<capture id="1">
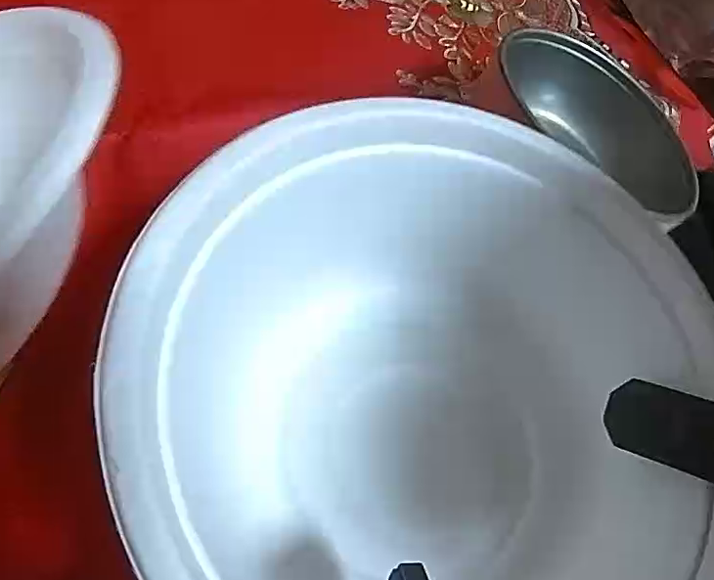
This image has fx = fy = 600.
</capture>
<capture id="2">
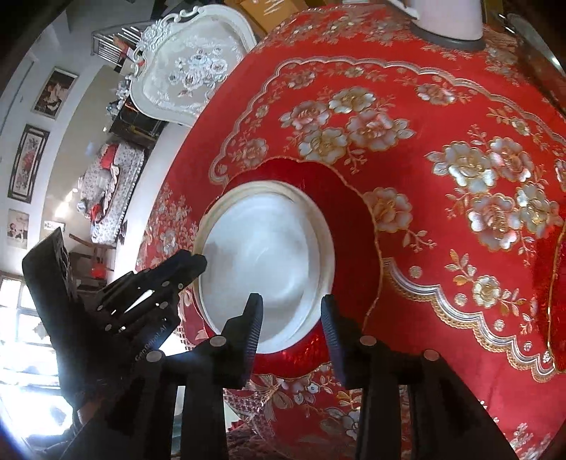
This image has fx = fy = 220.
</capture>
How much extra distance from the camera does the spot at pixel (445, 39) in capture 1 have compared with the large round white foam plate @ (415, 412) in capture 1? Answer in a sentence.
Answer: Along the optical axis, the spot at pixel (445, 39) in capture 1 is offset behind the large round white foam plate @ (415, 412) in capture 1 by 13.6 cm.
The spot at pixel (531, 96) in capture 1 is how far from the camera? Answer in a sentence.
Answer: The range from the camera to the spot at pixel (531, 96) in capture 1 is 26.0 cm.
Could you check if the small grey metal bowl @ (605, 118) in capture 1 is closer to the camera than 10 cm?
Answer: no
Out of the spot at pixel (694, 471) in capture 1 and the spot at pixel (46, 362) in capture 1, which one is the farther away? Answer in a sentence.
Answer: Of the spot at pixel (694, 471) in capture 1 and the spot at pixel (46, 362) in capture 1, the more distant from the viewpoint is the spot at pixel (46, 362) in capture 1.
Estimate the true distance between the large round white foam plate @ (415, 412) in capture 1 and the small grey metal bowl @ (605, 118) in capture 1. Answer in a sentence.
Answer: Measured in 3D, the distance from the large round white foam plate @ (415, 412) in capture 1 to the small grey metal bowl @ (605, 118) in capture 1 is 19.1 cm.
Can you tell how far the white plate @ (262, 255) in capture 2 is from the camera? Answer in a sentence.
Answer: The white plate @ (262, 255) in capture 2 sits 19.7 cm from the camera.
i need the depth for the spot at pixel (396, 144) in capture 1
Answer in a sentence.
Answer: The depth of the spot at pixel (396, 144) in capture 1 is 14.6 cm.
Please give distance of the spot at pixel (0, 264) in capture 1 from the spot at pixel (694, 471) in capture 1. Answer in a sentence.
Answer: From the spot at pixel (0, 264) in capture 1 to the spot at pixel (694, 471) in capture 1 it is 14.4 cm.
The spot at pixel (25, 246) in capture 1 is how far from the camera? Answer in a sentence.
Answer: The spot at pixel (25, 246) in capture 1 has a depth from the camera of 8.1 cm.
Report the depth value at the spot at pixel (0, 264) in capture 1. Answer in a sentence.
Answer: The camera's distance to the spot at pixel (0, 264) in capture 1 comes out to 7.7 cm.
